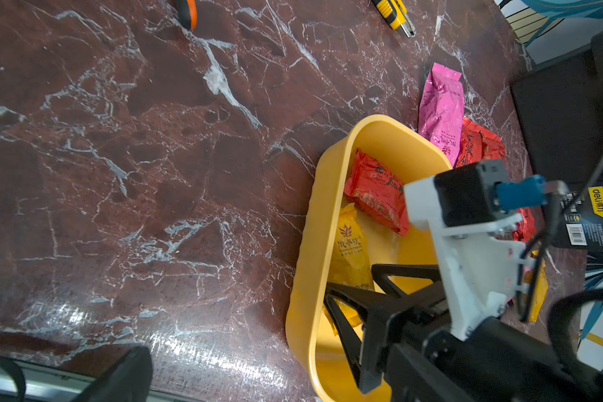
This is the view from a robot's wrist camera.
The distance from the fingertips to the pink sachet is thirty-eight centimetres.
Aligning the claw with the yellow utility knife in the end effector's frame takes sixteen centimetres right and sixteen centimetres up.
